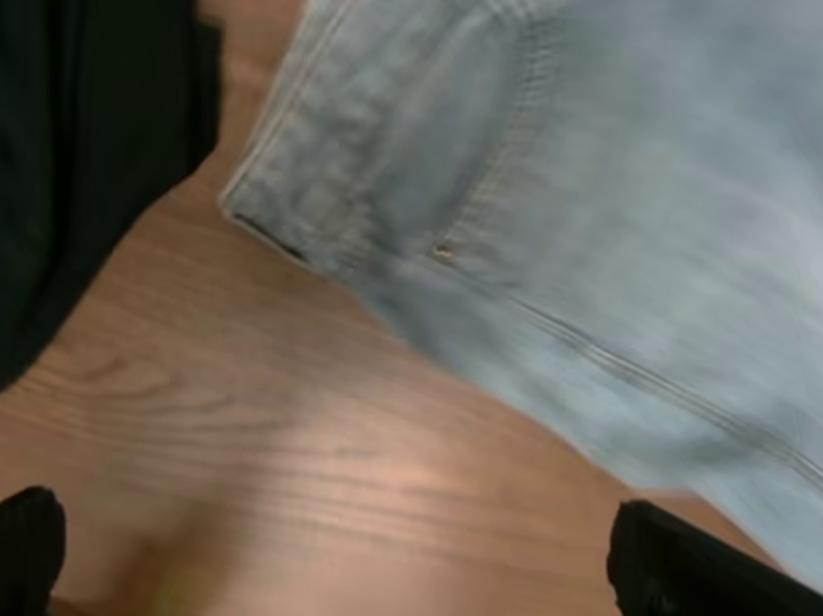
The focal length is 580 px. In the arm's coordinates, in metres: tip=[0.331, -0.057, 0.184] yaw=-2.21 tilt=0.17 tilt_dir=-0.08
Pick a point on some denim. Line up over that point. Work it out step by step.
Denim: pixel (583, 177)
Where the gripper would land: (377, 271)
Gap right in the image: about 0.088 m
Gap up in the image: about 0.044 m
Image right, in the arm's axes = (cos(yaw), sin(yaw)) = (cos(-2.21), sin(-2.21)) = (-0.597, -0.803)
Image up, in the arm's axes = (-sin(yaw), cos(yaw)) = (0.803, -0.597)
Move = gap right * image right + gap up * image up = 0.088 * (-0.597, -0.803) + 0.044 * (0.803, -0.597) = (-0.017, -0.097) m
Goal = tip + move = (0.331, -0.057) + (-0.017, -0.097) = (0.314, -0.154) m
Distance to move = sqrt((-0.017)^2 + (-0.097)^2) = 0.098 m
Lined up before the move (within 0.02 m)? 0.098 >= 0.02, so no
